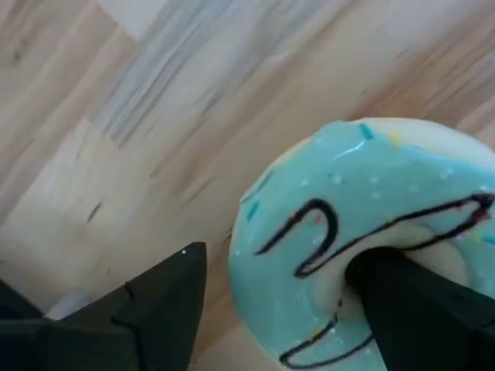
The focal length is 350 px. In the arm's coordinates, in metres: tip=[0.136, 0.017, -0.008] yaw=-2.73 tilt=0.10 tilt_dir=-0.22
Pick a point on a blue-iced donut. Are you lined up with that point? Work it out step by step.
Blue-iced donut: at (390, 179)
Spot straight below the gripper: (284, 259)
Error right in the image ≈ 0.023 m
Error up in the image ≈ 0.032 m
Image right, in the arm's axes = (cos(yaw), sin(yaw)) = (cos(-2.73), sin(-2.73)) = (-0.916, -0.400)
Image up, in the arm's axes = (-sin(yaw), cos(yaw)) = (0.400, -0.916)
Move = error right × image right + error up × image up = 0.023 × (-0.916, -0.400) + 0.032 × (0.400, -0.916) = (-0.008, -0.039) m
New position = tip + move = (0.136, 0.017) + (-0.008, -0.039) = (0.128, -0.022) m
Length of the move = √((-0.008)² + (-0.039)²) = 0.040 m
Lined up (within 0.02 m)? 0.040 ≥ 0.02, so no
